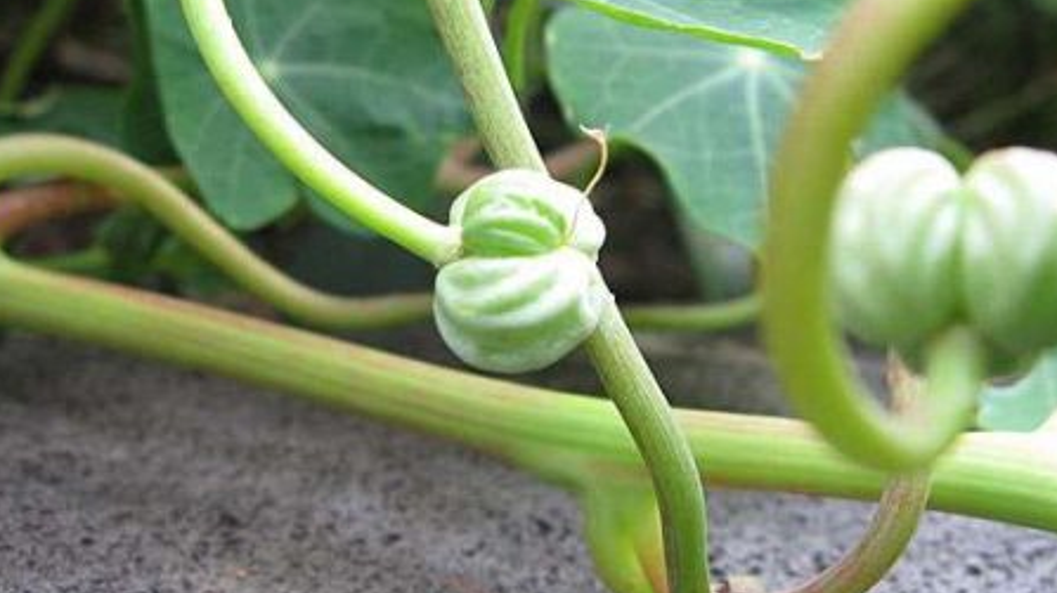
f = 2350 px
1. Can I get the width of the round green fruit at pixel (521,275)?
0.4in
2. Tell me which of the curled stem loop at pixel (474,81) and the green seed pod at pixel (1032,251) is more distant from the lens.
The curled stem loop
